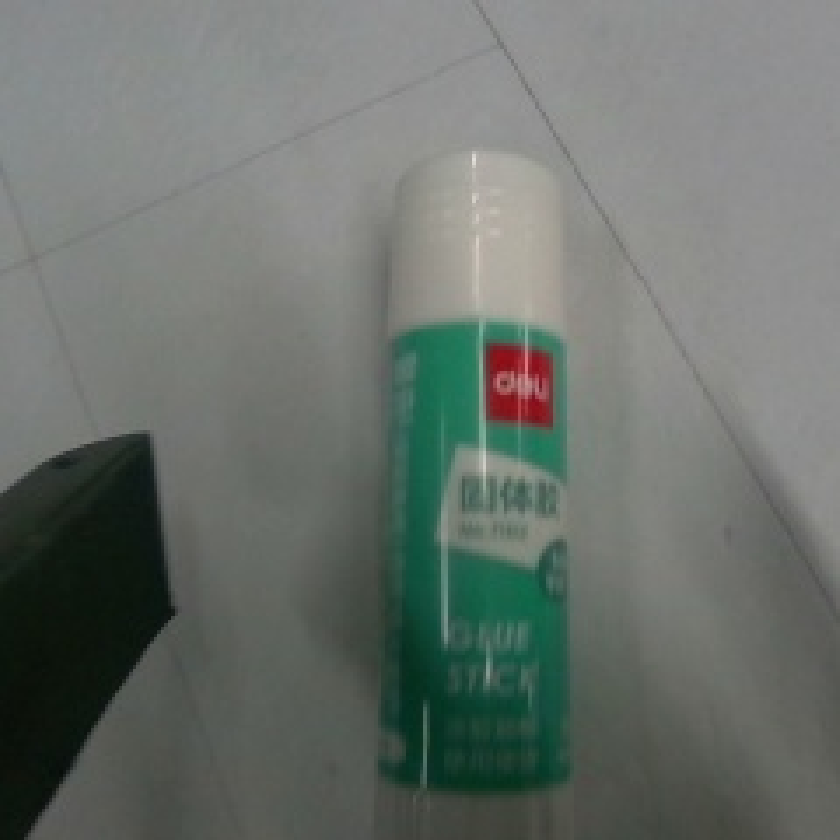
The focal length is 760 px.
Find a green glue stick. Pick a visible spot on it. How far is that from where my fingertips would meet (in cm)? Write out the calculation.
Where the fingertips would meet: pixel (506, 463), depth ≈ 11.2 cm
Green glue stick: pixel (477, 687), depth ≈ 8.8 cm
Ahead = object depth - fingertip depth = 8.8 - 11.2 = -2.4 cm
Right of the fingertips ≈ -0.5 cm
Down from the fingertips ≈ 2.5 cm
Straight-line distance = √(ahead² + right² + down²) = √((-2.4)² + (-0.5)² + 2.5²) = 3.5 cm
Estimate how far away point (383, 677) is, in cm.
9.4
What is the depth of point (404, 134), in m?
0.132
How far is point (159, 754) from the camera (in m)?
0.111
